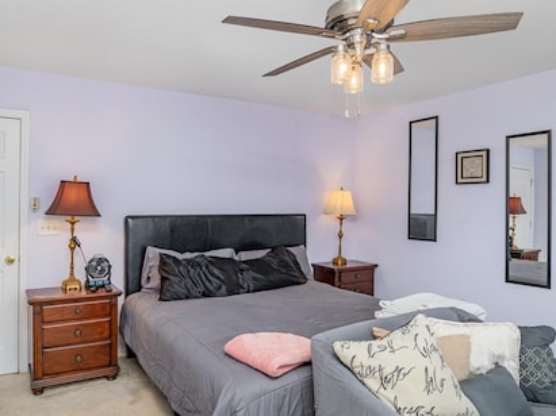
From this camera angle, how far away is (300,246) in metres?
4.43

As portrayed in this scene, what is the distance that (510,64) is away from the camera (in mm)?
3320

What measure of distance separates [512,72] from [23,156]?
3.89 m

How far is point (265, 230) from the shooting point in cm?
432

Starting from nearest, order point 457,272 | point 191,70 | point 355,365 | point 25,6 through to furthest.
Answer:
point 355,365, point 25,6, point 191,70, point 457,272

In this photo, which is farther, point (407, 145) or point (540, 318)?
point (407, 145)

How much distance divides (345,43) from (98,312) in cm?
252

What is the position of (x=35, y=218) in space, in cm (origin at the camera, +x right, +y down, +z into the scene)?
(-195, 8, 322)

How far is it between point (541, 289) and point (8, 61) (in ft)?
14.6

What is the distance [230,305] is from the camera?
9.96 ft

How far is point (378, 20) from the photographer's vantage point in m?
1.66

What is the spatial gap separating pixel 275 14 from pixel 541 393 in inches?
90.1

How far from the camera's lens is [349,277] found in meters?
4.57

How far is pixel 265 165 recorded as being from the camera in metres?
4.47

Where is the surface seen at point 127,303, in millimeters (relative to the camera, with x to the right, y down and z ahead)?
(-1243, 787, 3363)

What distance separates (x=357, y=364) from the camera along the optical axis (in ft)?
5.72

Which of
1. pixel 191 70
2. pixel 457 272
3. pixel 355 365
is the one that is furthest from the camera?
pixel 457 272

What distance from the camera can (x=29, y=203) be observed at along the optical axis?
10.4 feet

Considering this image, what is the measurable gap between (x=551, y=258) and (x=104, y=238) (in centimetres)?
359

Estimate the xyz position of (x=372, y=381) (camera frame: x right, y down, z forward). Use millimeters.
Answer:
(368, 689, 1704)

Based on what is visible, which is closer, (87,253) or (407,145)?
(87,253)

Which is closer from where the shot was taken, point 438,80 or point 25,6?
point 25,6

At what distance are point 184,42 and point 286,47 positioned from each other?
0.67 m
